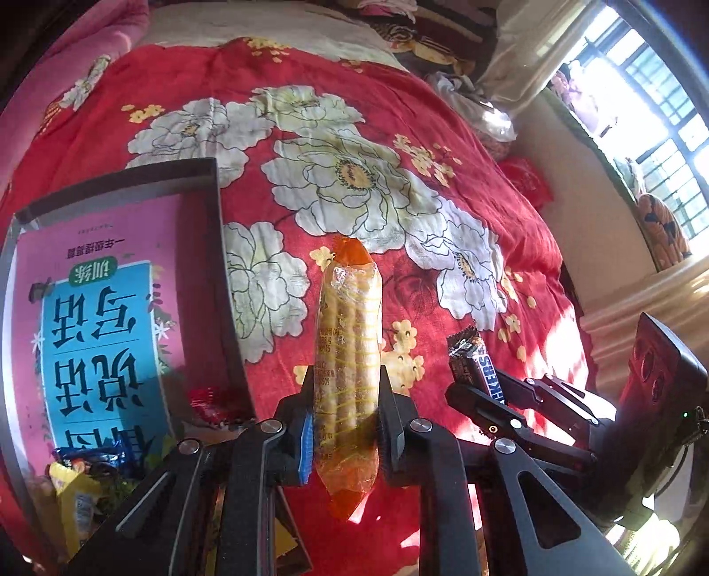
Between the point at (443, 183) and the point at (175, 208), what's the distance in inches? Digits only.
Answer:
11.7
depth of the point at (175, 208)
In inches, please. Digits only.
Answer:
6.9
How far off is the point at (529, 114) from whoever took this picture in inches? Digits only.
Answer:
41.2
